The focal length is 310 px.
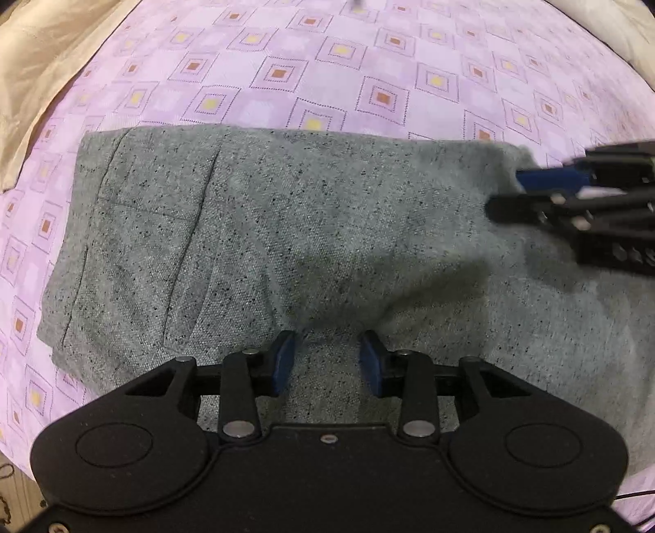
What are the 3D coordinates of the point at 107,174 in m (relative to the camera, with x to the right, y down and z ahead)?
(-0.128, -0.057, 0.130)

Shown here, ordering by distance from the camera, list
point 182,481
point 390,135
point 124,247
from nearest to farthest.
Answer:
point 182,481 → point 124,247 → point 390,135

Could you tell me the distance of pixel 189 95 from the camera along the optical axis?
179 millimetres

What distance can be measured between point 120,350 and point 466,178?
0.196m

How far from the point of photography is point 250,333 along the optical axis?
0.127 meters

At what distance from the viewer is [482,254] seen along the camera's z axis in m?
0.136

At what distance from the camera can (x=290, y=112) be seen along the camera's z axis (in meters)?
0.177

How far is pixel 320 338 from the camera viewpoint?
0.428ft

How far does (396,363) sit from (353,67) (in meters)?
0.207

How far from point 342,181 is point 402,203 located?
30 mm

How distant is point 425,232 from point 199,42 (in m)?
0.255

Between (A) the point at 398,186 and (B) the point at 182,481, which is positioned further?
(A) the point at 398,186

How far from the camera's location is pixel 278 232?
5.23 inches

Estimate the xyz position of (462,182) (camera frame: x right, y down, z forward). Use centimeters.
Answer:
(6.7, -4.9, 14.3)

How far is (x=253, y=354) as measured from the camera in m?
0.097

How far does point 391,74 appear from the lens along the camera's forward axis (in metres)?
0.190

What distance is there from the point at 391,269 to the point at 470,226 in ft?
0.155

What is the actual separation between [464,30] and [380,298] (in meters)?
0.300

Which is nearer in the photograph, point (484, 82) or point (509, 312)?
point (509, 312)

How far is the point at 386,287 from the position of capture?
13.4cm

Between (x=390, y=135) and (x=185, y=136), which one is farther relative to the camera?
(x=390, y=135)

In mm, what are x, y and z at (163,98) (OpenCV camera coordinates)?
(-131, -137, 178)

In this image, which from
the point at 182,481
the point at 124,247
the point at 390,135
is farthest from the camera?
the point at 390,135
